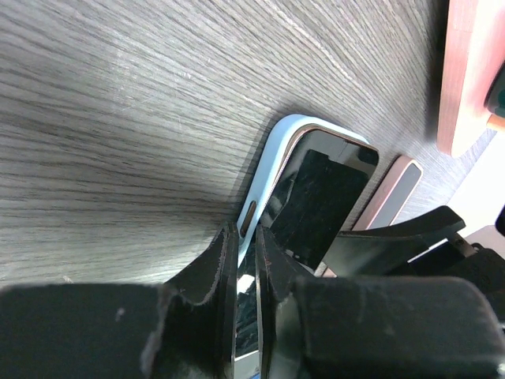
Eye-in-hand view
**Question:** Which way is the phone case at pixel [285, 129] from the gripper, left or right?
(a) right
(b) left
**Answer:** (a) right

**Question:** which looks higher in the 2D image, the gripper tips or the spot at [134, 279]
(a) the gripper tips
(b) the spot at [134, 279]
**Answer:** (a) the gripper tips

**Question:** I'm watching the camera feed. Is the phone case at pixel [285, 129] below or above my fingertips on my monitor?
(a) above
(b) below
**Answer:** (a) above

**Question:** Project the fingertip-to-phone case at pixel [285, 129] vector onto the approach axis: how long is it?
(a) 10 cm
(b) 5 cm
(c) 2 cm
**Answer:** (c) 2 cm

